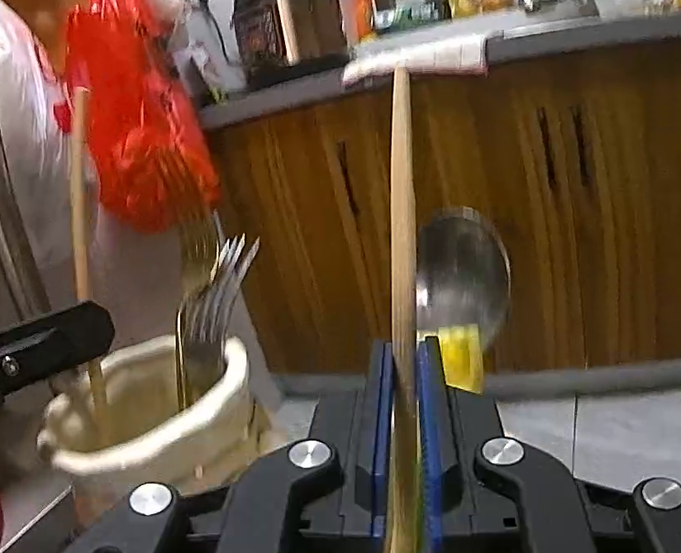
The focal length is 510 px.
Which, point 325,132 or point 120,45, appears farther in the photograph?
point 325,132

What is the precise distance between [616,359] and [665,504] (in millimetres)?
1047

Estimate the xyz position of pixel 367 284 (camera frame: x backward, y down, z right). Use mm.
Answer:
(-1115, 18, 58)

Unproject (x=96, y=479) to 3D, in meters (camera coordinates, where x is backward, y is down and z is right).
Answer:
(-0.125, 0.058, -0.070)

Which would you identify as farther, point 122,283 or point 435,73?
point 122,283

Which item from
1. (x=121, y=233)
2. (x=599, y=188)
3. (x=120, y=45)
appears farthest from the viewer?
(x=121, y=233)

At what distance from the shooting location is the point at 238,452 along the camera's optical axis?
0.150 m

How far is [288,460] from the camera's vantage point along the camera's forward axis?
3.19 inches

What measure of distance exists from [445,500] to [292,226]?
107.3 centimetres

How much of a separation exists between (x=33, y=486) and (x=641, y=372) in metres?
1.092

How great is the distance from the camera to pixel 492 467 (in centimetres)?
7.7

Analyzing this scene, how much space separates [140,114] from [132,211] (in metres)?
0.175

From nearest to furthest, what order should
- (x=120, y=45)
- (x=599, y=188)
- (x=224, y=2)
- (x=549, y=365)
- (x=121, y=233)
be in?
(x=120, y=45) < (x=599, y=188) < (x=121, y=233) < (x=549, y=365) < (x=224, y=2)

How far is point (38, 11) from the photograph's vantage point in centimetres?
72.0

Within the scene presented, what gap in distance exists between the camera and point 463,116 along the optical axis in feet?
2.897

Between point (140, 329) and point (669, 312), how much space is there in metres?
1.062

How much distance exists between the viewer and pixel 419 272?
16.9 centimetres

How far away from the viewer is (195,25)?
1115 millimetres

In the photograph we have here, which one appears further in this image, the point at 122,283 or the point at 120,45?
the point at 122,283

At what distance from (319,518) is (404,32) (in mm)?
1534

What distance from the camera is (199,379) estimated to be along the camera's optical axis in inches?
7.26

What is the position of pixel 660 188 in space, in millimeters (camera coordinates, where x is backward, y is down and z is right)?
(-779, -152, 577)

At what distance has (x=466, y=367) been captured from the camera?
0.493 feet
